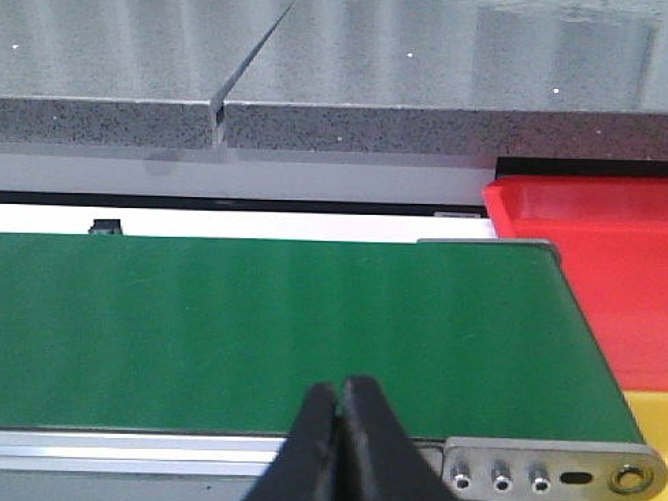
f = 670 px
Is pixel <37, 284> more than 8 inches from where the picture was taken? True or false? true
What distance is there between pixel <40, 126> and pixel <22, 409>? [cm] They're about 33 centimeters apart.
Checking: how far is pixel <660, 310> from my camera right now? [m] 0.44 meters, roughly.
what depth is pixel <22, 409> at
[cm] Depth: 26 centimeters.
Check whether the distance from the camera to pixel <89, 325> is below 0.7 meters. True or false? true
